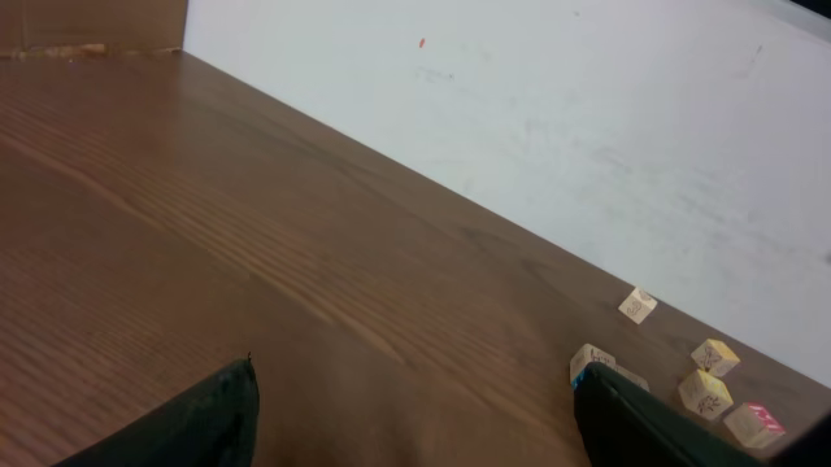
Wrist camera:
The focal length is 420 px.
Prompt: In the approach direction, what's the distance between the fingertips and the white-faced block located at (705, 396)? In millimetres, please. No need to be exact.
Response: The along-axis distance from the fingertips to the white-faced block located at (705, 396) works out to 229 millimetres.

Prompt: how far left or right do the fingers have to go to be in line with the white-faced block located at (705, 396)
In millimetres, please. No need to be exact.
Response: The horizontal offset in the image from the tool tip to the white-faced block located at (705, 396) is 283 millimetres to the right.

Prompt: Based on the wrist camera, what up or down move of the end effector aligns it with the white-faced block located at (705, 396)? In millimetres, please. No need to be exact.
Response: For the arm to point straight at the white-faced block located at (705, 396), its up/down shift in the gripper's own frame is 252 millimetres down.

